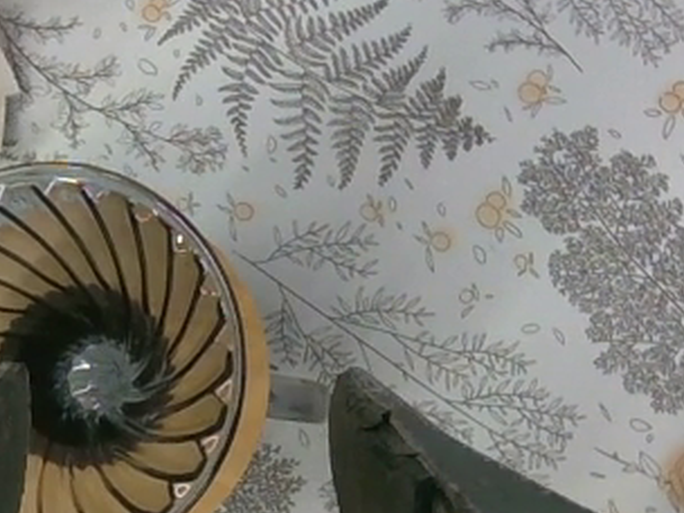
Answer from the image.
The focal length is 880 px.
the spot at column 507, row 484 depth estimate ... 10 centimeters
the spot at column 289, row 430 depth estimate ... 38 centimeters
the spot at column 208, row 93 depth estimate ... 41 centimeters
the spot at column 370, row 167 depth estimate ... 41 centimeters
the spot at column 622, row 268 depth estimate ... 41 centimeters
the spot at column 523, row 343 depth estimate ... 40 centimeters
